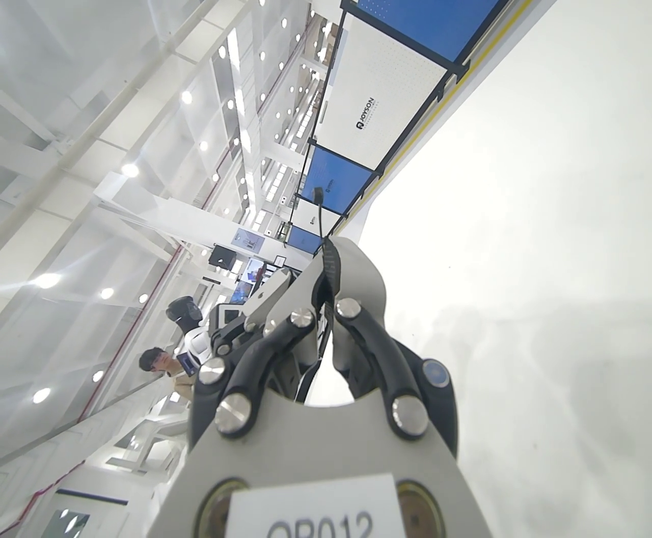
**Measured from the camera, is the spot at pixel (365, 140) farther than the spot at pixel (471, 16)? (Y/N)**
Y.

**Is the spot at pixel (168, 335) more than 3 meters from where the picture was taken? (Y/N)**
Y.

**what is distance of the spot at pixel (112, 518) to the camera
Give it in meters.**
4.61

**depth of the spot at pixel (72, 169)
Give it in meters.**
3.85

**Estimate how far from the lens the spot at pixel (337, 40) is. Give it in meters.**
1.97

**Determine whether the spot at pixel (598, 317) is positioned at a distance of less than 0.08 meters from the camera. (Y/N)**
N.

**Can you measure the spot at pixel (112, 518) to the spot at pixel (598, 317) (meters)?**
8.46

